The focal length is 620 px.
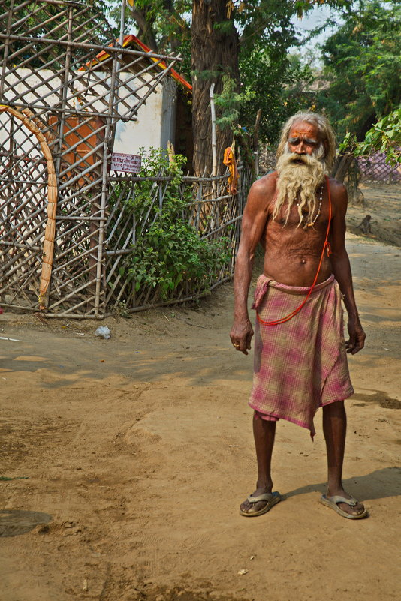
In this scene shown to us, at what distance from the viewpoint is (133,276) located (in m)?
6.98

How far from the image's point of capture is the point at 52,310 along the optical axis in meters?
6.80

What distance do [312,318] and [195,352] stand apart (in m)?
3.77

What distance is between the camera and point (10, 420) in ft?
13.0

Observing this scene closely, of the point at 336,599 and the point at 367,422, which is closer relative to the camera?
the point at 336,599

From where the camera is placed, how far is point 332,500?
260cm

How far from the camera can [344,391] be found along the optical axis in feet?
8.50

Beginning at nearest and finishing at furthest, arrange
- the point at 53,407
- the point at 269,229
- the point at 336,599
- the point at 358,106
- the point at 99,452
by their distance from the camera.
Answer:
the point at 336,599 < the point at 269,229 < the point at 99,452 < the point at 53,407 < the point at 358,106

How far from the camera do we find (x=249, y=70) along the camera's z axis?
13.0 metres

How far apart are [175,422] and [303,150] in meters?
1.98

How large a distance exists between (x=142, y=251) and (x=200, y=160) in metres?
3.55

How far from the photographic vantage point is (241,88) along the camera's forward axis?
42.1 feet

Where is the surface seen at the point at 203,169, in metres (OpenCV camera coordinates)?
(0.04, -2.12, 10.10)

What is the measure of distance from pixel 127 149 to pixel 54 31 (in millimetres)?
4375

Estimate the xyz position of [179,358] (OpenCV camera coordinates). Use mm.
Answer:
(-198, 555, 5980)

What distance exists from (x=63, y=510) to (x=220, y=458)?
925 mm

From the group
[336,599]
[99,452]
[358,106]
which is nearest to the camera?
[336,599]

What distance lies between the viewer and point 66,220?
21.9ft

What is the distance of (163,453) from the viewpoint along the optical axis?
133 inches

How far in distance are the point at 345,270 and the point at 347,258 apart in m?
0.06

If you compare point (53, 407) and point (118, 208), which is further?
point (118, 208)

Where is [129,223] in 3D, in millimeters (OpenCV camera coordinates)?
(-808, -872, 7086)
